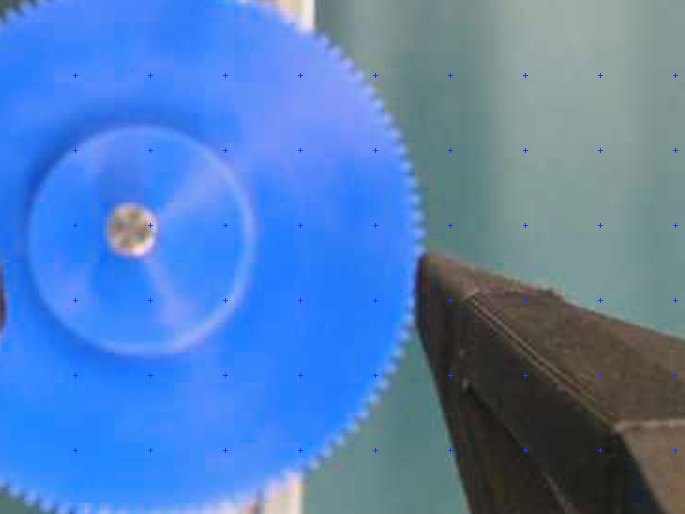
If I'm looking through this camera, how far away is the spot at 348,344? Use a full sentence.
In this image, the depth of the spot at 348,344 is roughly 12.6 inches.
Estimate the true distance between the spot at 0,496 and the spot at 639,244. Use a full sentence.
In the real scene, the spot at 0,496 and the spot at 639,244 are separated by 8.4 inches, point to point.
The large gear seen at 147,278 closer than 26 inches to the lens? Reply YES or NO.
YES.
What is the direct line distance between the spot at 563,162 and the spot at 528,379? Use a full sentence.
From the spot at 563,162 to the spot at 528,379 it is 10.8 inches.
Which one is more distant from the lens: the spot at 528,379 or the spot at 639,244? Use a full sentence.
Comparing how far the spot at 528,379 and the spot at 639,244 are from the camera, the farther is the spot at 639,244.
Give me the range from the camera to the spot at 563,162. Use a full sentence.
The photo places the spot at 563,162 at a depth of 15.1 inches.
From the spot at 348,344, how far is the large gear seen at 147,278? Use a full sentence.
A straight line from the spot at 348,344 to the large gear seen at 147,278 would be 2.2 inches long.
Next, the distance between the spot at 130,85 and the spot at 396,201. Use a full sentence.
The straight-line distance between the spot at 130,85 and the spot at 396,201 is 3.1 inches.
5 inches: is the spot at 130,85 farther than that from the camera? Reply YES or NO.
YES.
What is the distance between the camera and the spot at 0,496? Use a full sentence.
The photo places the spot at 0,496 at a depth of 14.1 inches.
